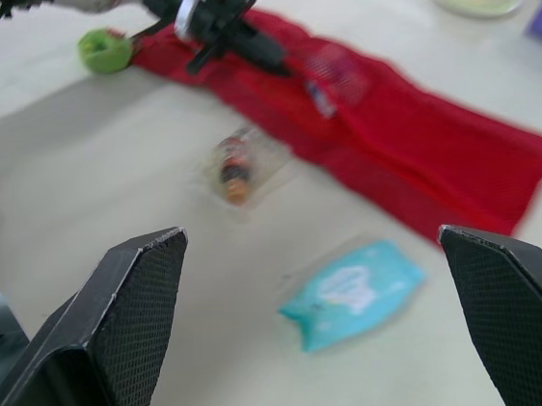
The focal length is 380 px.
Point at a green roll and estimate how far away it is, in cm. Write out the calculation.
Pixel: (105, 49)
Endpoints: (78, 52), (133, 49)
Apparent span = √((133 - 78)² + (52 - 49)²) = 55 px
Physical span ≈ 5.8 cm
Distance = focal length · physical span / apparent span = 380 · 5.8 / 55 = 40.1 cm
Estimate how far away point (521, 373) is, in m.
0.069
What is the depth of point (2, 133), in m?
0.360
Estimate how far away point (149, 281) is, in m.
0.075
